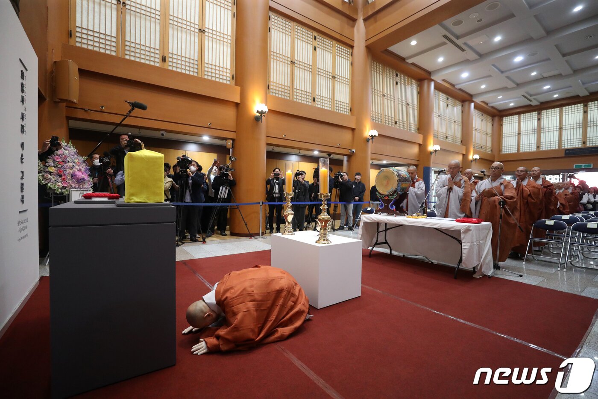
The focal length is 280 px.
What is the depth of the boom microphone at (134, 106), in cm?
263.1
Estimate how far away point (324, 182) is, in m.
2.77
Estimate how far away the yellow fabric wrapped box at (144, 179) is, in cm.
155.3
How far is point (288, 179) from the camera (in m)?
3.45
